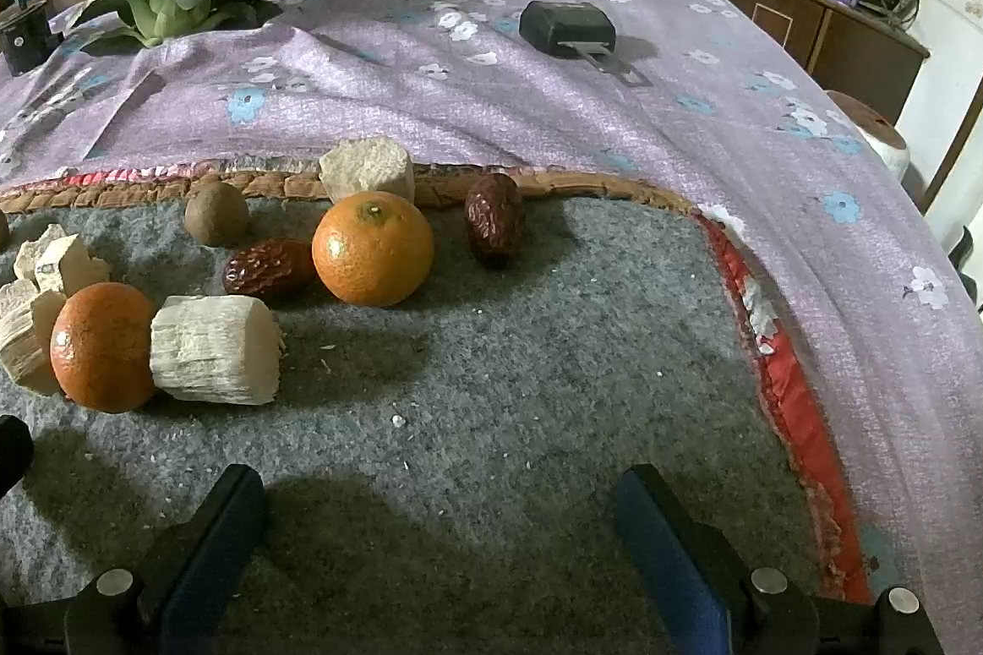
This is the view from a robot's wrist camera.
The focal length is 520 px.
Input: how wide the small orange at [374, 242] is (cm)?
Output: 3.3 cm or so.
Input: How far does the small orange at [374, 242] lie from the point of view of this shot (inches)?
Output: 5.2 in from the camera.
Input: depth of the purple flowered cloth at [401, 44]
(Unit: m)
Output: Somewhere near 0.277 m.
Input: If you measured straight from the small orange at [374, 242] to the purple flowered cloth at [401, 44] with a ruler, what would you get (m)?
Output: 0.210 m
